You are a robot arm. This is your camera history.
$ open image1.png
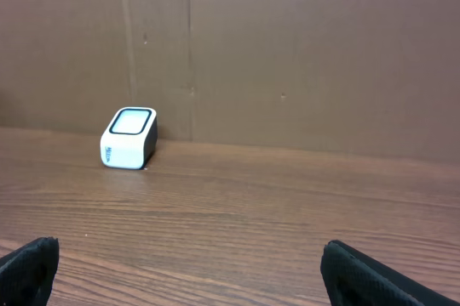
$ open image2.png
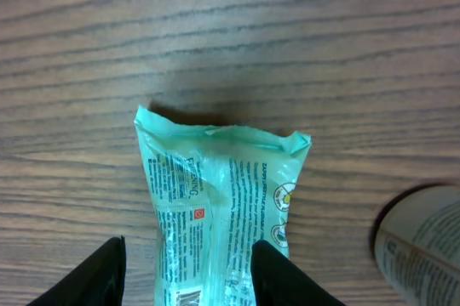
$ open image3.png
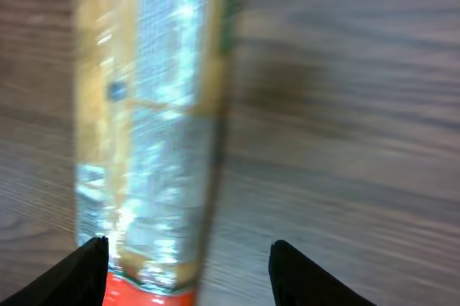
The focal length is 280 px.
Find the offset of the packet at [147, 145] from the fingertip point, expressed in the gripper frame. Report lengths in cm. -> 2.1 cm to the left, then 1.8 cm up, then 5.1 cm forward
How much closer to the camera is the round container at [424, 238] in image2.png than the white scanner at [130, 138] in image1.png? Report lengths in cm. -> 39.9 cm
